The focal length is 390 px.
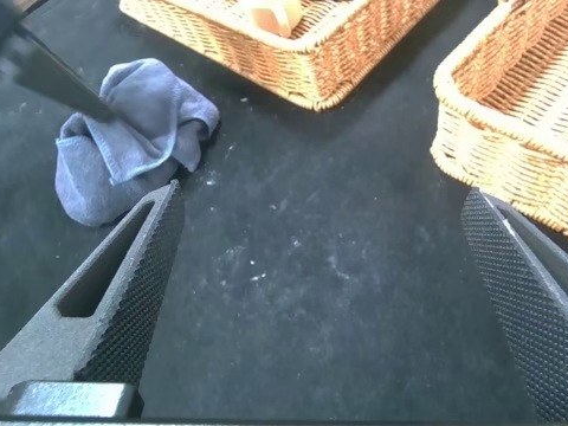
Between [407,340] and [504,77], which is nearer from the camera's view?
[407,340]

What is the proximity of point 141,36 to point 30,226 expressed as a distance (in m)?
0.270

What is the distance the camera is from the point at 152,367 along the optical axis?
0.261 m

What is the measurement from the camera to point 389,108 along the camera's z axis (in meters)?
0.311

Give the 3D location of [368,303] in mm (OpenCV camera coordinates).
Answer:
(53, 57, 238)

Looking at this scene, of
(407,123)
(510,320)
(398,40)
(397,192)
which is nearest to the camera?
(510,320)

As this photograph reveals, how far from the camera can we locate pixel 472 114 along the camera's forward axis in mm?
209

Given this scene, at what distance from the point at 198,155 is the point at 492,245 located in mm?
282

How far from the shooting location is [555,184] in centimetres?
20.1

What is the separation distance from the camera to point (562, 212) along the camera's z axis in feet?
0.695

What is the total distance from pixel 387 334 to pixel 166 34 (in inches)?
16.62

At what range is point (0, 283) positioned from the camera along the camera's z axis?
34.2cm

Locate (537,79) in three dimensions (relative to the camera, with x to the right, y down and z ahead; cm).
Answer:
(18.9, -9.9, 27.9)

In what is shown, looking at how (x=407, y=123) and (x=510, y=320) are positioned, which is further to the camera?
(x=407, y=123)

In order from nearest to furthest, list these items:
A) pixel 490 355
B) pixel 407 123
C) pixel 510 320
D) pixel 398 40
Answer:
pixel 510 320, pixel 490 355, pixel 407 123, pixel 398 40

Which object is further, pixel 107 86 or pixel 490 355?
pixel 107 86

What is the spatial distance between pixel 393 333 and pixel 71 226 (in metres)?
0.293

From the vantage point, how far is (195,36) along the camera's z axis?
0.401 m

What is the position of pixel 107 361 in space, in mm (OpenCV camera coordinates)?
(-34, 29, 75)

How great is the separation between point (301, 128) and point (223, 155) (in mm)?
72

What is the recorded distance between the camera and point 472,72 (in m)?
0.245

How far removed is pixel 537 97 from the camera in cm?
27.2
